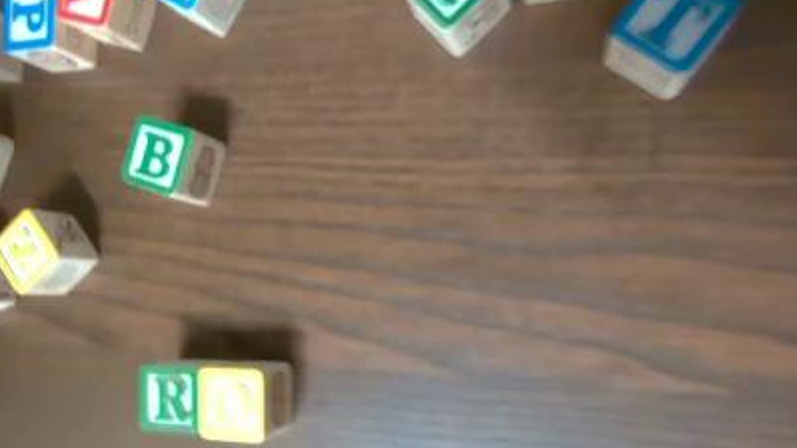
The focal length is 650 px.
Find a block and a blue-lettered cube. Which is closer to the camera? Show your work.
Block: pixel (678, 19), depth ~ 21.7 cm
Blue-lettered cube: pixel (48, 43), depth ~ 29.7 cm
Compare the depths: 21.7 < 29.7
Answer: block
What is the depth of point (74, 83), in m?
0.330
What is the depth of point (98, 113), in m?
0.325
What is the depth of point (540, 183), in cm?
26.0
